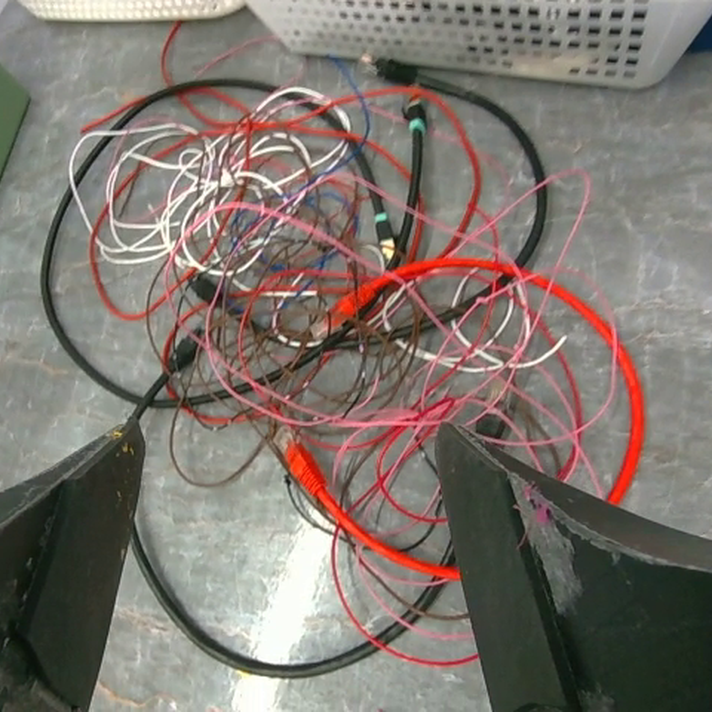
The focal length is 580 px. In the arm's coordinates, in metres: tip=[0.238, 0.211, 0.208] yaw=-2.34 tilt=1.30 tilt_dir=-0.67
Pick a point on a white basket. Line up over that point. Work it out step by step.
White basket: pixel (614, 43)
Spot straight below the gripper: (414, 529)
Error right in the image ≈ 0.143 m
Error up in the image ≈ 0.247 m
Image right, in the arm's axes = (cos(yaw), sin(yaw)) = (cos(-2.34), sin(-2.34)) = (-0.696, -0.718)
Image up, in the arm's axes = (-sin(yaw), cos(yaw)) = (0.718, -0.696)
Move = error right * image right + error up * image up = 0.143 * (-0.696, -0.718) + 0.247 * (0.718, -0.696) = (0.078, -0.275) m
Goal = tip + move = (0.238, 0.211) + (0.078, -0.275) = (0.316, -0.064) m
Distance to move = sqrt(0.078^2 + (-0.275)^2) = 0.286 m
Lined up before the move (within 0.02 m)? 0.286 >= 0.02, so no
